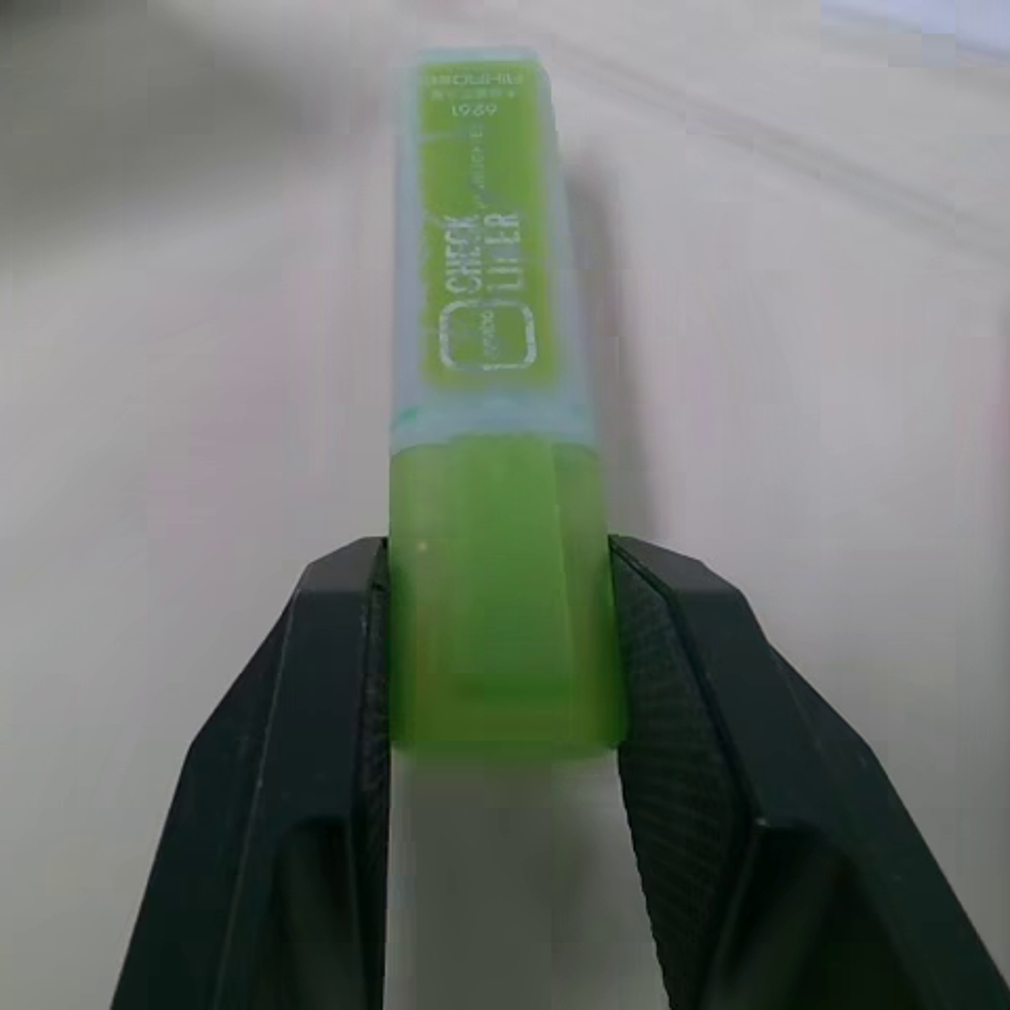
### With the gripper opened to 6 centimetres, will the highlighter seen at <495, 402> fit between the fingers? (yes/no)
yes

